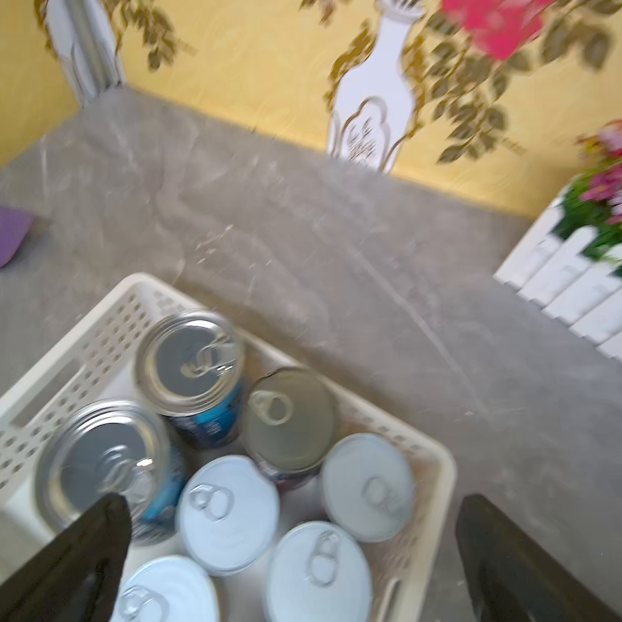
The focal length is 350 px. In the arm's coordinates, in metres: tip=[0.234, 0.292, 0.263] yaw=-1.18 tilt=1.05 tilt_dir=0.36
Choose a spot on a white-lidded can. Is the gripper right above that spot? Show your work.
White-lidded can: pixel (230, 502)
Going straight down, the gripper lands at: (272, 542)
Offset right in the picture ~ -0.033 m
Offset up in the picture ~ 0.024 m
Picture right, in the arm's axes = (cos(yaw), sin(yaw)) = (cos(-1.18), sin(-1.18)) = (0.381, -0.925)
Picture up, in the arm's axes = (-sin(yaw), cos(yaw)) = (0.925, 0.381)
Move = offset right * picture right + offset up * picture up = -0.033 * (0.381, -0.925) + 0.024 * (0.925, 0.381) = (0.010, 0.040) m
Goal = tip + move = (0.234, 0.292) + (0.010, 0.040) = (0.244, 0.332) m
Distance to move = sqrt(0.010**2 + 0.040**2) = 0.041 m
Lined up (within 0.02 m)? 0.041 >= 0.02, so no
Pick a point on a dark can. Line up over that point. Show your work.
Dark can: pixel (192, 348)
Going straight down, the gripper lands at: (272, 542)
Offset right in the picture ~ -0.069 m
Offset up in the picture ~ 0.119 m
Picture right, in the arm's axes = (cos(yaw), sin(yaw)) = (cos(-1.18), sin(-1.18)) = (0.381, -0.925)
Picture up, in the arm's axes = (-sin(yaw), cos(yaw)) = (0.925, 0.381)
Move = offset right * picture right + offset up * picture up = -0.069 * (0.381, -0.925) + 0.119 * (0.925, 0.381) = (0.084, 0.109) m
Goal = tip + move = (0.234, 0.292) + (0.084, 0.109) = (0.318, 0.401) m
Distance to move = sqrt(0.084**2 + 0.109**2) = 0.138 m
Lined up before moving (within 0.02 m)? 0.138 >= 0.02, so no
